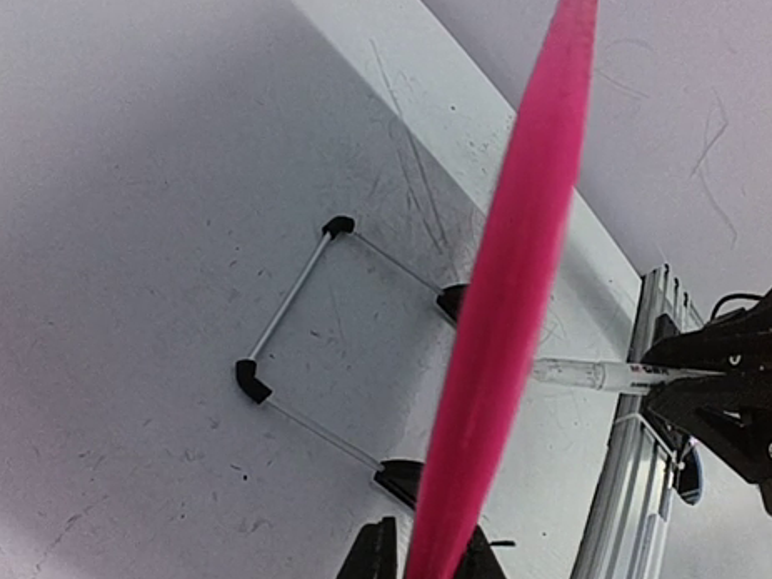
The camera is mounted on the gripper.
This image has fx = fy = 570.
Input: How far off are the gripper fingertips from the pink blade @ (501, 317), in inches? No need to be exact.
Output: about 3 in
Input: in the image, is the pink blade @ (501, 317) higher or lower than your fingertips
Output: higher
